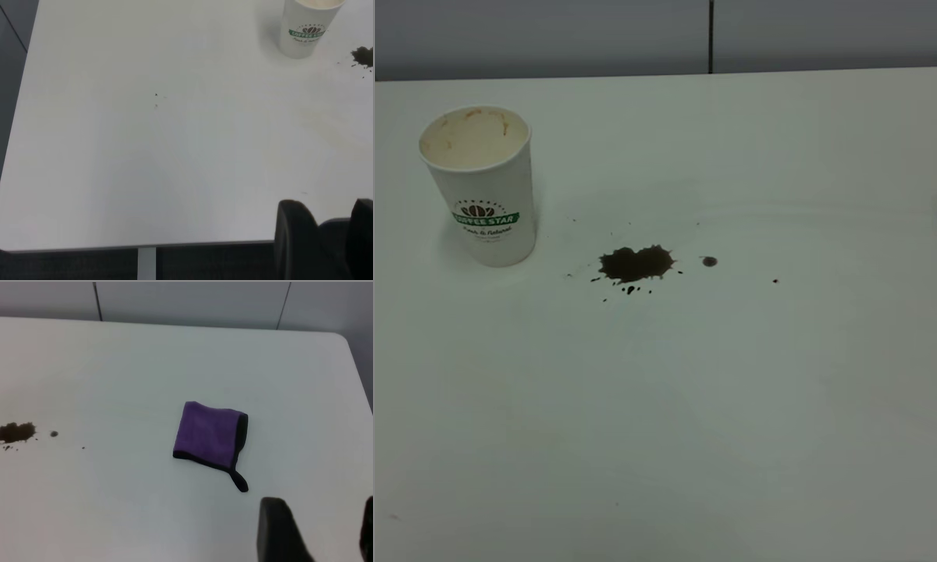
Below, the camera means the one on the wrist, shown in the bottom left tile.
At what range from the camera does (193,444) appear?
1.924 feet

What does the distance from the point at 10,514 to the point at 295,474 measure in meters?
0.446

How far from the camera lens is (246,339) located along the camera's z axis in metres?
0.777

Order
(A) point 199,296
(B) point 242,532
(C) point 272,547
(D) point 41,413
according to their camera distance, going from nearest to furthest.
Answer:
1. (C) point 272,547
2. (B) point 242,532
3. (D) point 41,413
4. (A) point 199,296

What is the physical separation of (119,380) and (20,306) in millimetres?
363

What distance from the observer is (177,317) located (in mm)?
840

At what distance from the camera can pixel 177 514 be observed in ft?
1.767

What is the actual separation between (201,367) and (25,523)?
423 mm

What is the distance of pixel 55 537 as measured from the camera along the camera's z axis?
1.692 feet

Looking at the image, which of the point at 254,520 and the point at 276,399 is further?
the point at 276,399

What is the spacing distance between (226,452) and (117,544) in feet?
0.716

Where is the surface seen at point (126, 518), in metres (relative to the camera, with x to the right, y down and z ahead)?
(-0.086, 0.140, 0.533)

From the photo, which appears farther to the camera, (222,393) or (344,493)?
(222,393)

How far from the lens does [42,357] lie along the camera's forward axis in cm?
72.5

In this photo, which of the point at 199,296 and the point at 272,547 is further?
the point at 199,296

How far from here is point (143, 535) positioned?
52.0 centimetres

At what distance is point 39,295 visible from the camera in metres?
0.823

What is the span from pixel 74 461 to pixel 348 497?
44.3 centimetres

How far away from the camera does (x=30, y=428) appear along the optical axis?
0.621 meters

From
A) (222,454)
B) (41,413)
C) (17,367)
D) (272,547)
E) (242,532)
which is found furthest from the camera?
(17,367)

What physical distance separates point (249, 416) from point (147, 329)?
309 mm

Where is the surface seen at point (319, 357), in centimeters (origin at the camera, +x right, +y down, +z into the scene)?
(28.5, -14.1, 74.7)

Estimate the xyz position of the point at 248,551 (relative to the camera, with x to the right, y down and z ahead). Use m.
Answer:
(0.093, 0.181, 0.511)
